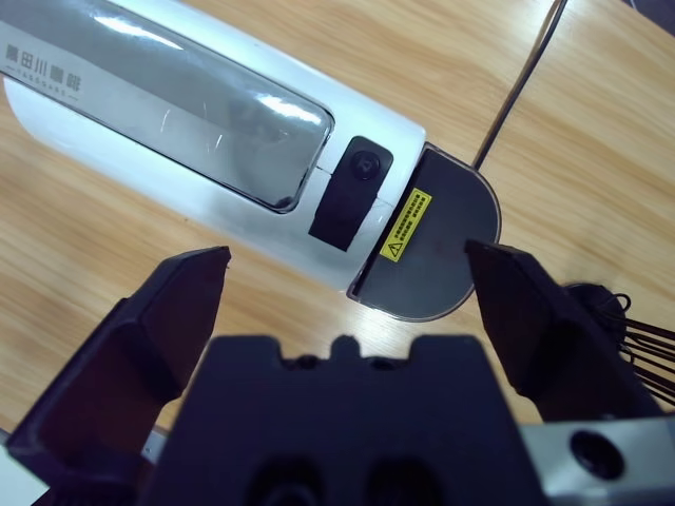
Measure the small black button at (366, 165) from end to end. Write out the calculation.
True span ≈ 1.2 cm
Endpoints: (350, 165), (379, 165)
Span in the image = 379 - 350 = 29 px
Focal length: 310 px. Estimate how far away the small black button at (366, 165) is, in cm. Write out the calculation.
Depth = focal length · true span / span in the image = 310 · 1.2 / 29 = 12.8 cm
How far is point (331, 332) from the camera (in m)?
0.368
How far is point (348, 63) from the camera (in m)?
0.339
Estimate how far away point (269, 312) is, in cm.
36.4
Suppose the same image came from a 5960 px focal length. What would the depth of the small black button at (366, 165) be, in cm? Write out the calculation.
Depth = focal length · true span / span in the image = 5960 · 1.2 / 29 = 246.6 cm
